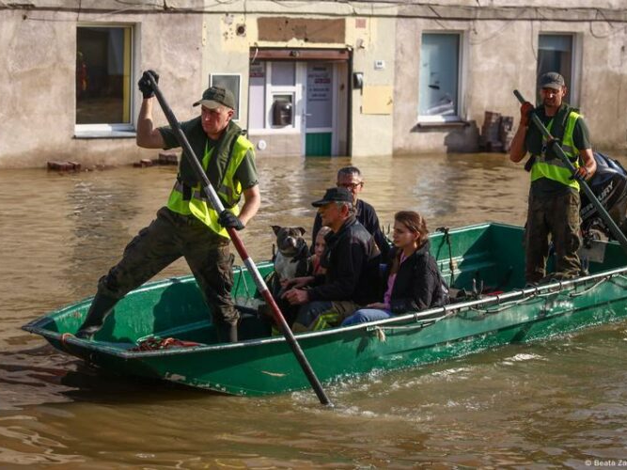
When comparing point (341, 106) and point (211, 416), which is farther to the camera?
point (341, 106)

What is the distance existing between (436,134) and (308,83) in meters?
2.95

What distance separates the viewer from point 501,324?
1064cm

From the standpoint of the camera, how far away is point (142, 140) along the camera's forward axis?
933cm

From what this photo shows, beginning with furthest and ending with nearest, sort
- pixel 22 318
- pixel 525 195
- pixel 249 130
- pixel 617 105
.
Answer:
pixel 617 105
pixel 249 130
pixel 525 195
pixel 22 318

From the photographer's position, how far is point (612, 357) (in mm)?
10768

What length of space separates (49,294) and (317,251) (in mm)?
3370

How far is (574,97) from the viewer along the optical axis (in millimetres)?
27232

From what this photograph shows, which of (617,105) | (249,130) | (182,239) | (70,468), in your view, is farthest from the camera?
(617,105)

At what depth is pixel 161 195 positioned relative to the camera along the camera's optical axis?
61.6ft

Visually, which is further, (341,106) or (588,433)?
(341,106)

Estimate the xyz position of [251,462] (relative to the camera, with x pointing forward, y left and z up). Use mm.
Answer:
(7937, 379, -1391)

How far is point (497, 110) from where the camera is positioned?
26.3 m

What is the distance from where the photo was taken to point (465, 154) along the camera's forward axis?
84.1 ft

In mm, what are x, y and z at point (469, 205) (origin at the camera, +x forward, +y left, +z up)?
(18641, -2231, 423)

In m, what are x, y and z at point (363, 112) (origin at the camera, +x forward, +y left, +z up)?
(24.39, -0.93, 2.30)

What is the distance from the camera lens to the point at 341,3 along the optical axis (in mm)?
23603

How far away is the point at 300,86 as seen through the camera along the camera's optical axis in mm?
24030

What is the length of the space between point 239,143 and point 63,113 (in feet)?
41.6

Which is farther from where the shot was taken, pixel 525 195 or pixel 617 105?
pixel 617 105

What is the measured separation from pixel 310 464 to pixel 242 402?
4.12 feet

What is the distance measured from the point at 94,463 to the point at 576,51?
2119 centimetres

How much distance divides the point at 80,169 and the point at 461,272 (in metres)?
10.0
